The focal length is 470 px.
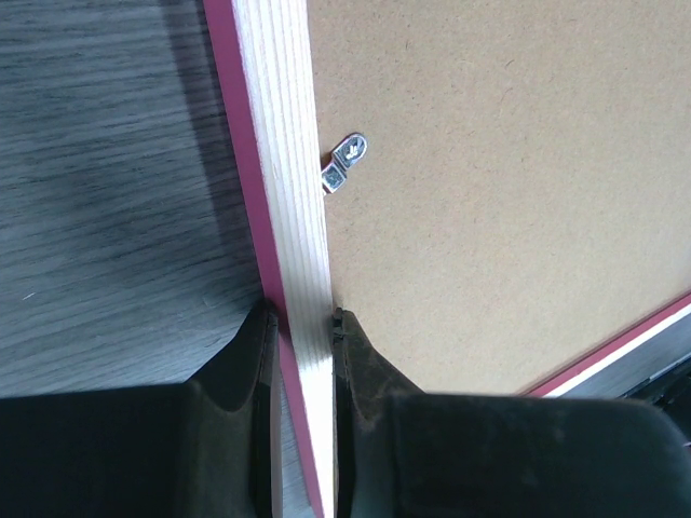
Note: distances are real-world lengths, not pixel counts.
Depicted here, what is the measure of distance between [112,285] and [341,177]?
67 millimetres

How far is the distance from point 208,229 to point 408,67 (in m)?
0.07

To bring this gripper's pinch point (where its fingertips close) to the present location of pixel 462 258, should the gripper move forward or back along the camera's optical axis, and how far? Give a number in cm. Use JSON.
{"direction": "forward", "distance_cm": 3.1}

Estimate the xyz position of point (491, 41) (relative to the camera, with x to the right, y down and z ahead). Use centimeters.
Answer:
(4.1, -6.1, 13.3)

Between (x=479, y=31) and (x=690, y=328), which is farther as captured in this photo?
(x=690, y=328)

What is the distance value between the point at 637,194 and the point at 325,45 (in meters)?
0.18

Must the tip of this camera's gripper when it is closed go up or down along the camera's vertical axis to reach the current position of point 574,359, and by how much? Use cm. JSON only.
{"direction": "down", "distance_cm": 4.4}

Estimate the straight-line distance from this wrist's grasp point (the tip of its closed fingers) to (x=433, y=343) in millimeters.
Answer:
73

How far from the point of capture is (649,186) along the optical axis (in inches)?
8.75

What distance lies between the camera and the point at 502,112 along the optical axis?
5.89 inches

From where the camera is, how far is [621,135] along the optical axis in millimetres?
189

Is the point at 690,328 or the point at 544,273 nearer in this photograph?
the point at 544,273

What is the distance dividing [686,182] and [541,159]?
119 millimetres

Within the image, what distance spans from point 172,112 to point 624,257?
0.24 meters

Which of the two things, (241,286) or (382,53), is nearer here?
(382,53)

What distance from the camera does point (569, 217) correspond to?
0.664 ft

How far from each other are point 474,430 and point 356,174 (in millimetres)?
107

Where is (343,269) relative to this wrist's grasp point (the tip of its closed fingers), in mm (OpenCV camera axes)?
(11, -15, 3)

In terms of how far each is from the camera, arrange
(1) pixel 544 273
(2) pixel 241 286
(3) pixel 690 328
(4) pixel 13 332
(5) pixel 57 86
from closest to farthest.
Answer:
1. (5) pixel 57 86
2. (4) pixel 13 332
3. (2) pixel 241 286
4. (1) pixel 544 273
5. (3) pixel 690 328

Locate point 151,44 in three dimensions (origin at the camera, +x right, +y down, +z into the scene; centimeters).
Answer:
(-3.9, -4.4, 9.2)

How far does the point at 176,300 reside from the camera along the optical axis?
13.0 cm

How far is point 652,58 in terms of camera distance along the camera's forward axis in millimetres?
173

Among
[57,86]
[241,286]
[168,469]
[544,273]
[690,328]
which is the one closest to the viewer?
[168,469]

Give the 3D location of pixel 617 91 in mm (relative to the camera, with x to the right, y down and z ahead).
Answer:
(98, -61, 173)

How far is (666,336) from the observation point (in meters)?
0.38

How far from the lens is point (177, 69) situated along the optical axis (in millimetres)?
97

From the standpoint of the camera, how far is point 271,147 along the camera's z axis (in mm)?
111
